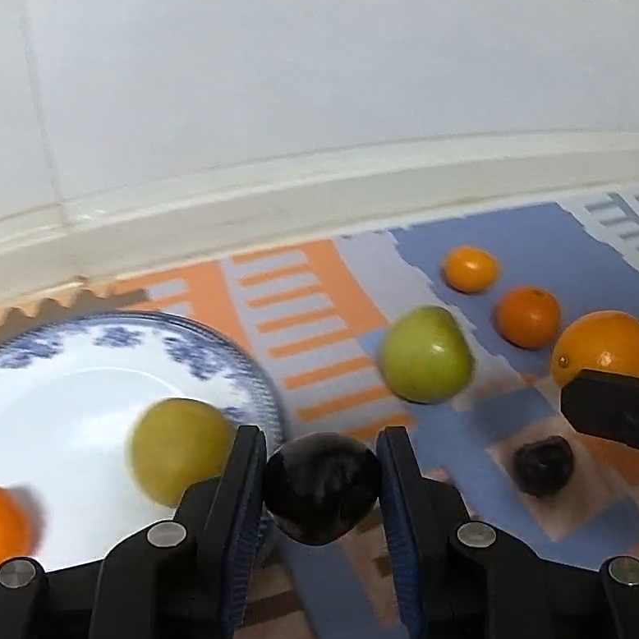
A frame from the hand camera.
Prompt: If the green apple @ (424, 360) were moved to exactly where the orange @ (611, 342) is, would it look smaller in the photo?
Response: No.

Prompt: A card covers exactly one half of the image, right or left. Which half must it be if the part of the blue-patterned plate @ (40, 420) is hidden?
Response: Left.

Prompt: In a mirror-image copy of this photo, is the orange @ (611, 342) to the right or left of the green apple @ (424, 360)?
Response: Left.

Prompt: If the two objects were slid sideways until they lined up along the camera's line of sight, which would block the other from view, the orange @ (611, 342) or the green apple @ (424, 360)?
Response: The orange.

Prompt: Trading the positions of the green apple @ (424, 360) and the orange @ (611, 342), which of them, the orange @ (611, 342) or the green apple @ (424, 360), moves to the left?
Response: The orange.

